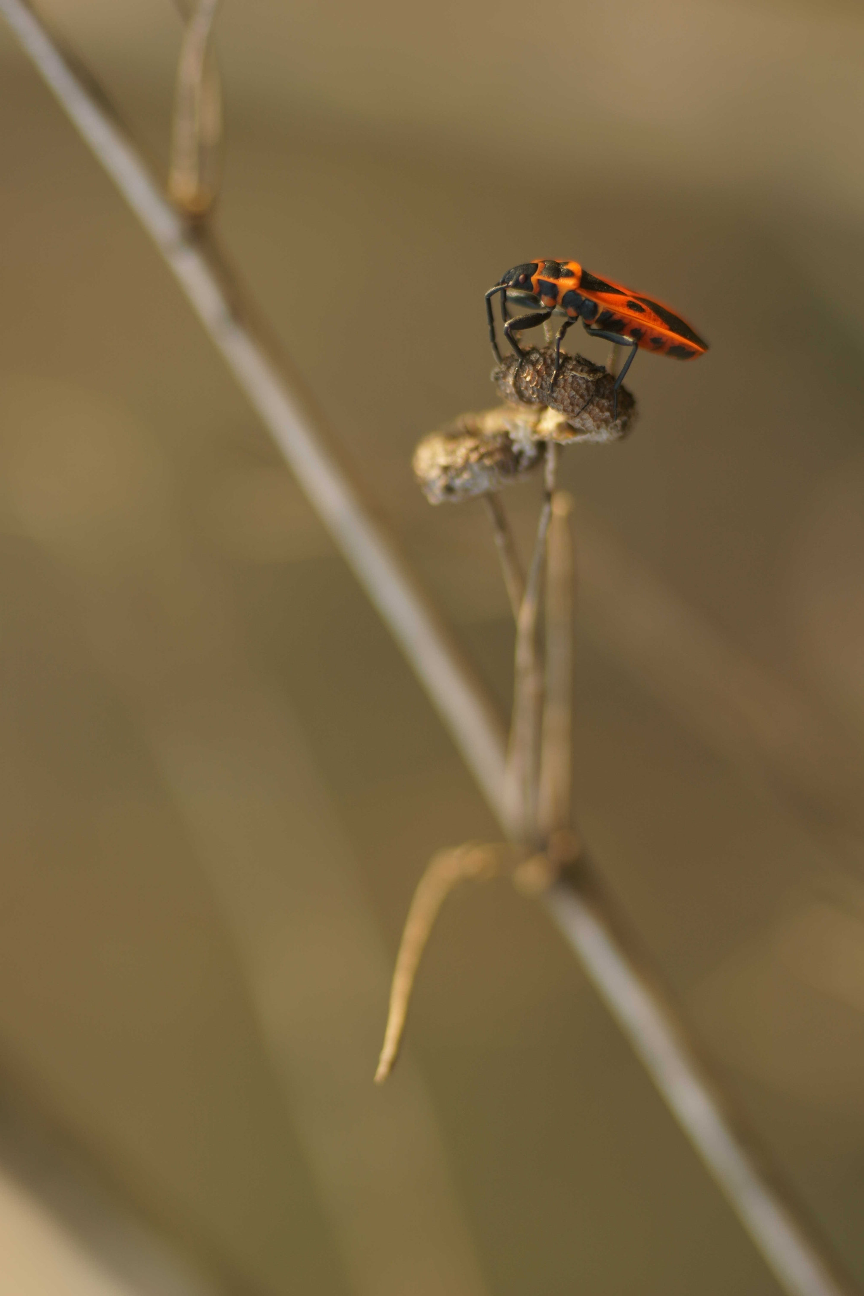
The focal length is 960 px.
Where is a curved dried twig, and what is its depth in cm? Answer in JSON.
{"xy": [421, 931], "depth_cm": 5.5}
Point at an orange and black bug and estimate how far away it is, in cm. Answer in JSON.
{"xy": [592, 312], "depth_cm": 4.4}
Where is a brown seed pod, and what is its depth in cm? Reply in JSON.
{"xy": [566, 395], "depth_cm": 4.1}
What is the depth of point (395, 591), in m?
0.07
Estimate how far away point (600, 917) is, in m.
0.07
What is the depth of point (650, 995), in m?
0.07
